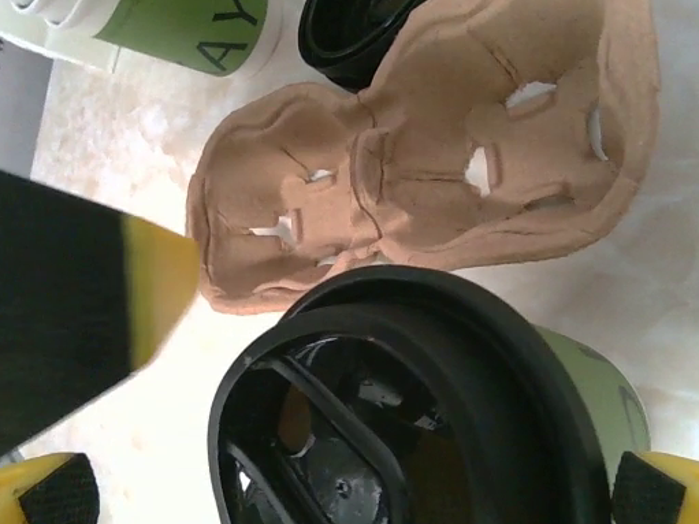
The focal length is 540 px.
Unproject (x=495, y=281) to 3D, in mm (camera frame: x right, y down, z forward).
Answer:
(59, 8, 215)

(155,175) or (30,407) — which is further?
(155,175)

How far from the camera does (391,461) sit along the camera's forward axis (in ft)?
0.30

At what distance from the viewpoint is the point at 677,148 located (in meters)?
0.18

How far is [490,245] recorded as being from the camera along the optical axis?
0.548 feet

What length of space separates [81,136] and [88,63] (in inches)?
2.83

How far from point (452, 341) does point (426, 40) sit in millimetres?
142

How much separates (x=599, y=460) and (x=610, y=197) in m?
0.08

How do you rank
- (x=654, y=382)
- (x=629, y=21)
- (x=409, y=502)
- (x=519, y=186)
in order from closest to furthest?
(x=409, y=502), (x=629, y=21), (x=654, y=382), (x=519, y=186)

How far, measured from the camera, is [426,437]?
0.306ft

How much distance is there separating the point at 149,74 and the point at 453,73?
0.31m

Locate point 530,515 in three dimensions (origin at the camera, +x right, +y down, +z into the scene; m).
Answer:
(0.029, 0.040, 0.084)

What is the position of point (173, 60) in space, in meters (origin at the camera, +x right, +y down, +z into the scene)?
(-0.101, -0.115, 0.312)

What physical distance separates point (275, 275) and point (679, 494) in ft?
0.71

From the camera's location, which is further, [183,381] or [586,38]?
[183,381]

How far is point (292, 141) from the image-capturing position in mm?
258

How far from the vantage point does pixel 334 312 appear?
104mm

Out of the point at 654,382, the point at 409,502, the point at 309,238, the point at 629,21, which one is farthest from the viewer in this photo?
the point at 309,238

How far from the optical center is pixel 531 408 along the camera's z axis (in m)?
0.09

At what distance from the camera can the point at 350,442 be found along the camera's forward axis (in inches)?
3.95

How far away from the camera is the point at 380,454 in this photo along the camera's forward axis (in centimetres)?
9.4

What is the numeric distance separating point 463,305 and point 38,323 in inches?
3.17
